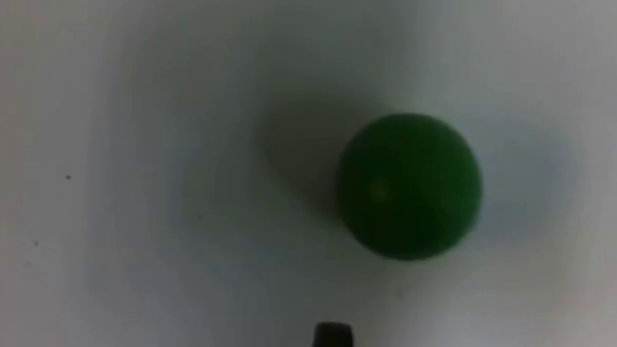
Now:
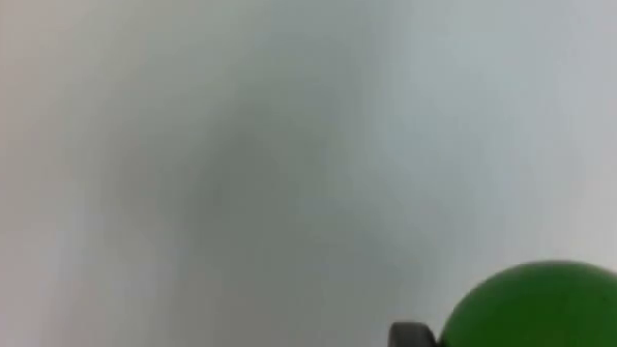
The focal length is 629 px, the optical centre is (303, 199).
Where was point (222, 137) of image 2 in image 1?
out of view
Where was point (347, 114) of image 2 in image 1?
out of view
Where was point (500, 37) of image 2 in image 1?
out of view
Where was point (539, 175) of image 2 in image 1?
out of view
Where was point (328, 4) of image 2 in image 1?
out of view
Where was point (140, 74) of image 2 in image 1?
out of view
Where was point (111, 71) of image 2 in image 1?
out of view
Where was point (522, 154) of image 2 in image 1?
out of view
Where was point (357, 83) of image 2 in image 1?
out of view
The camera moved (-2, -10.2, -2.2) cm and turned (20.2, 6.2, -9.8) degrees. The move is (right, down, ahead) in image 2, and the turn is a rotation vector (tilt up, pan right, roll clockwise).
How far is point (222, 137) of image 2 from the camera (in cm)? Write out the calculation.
Same point in image 1: out of view, so can't triangulate
Depth by eye: about 27.9 cm
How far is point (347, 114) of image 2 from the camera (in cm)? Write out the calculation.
Same point in image 1: out of view, so can't triangulate
Depth by eye: about 28.6 cm
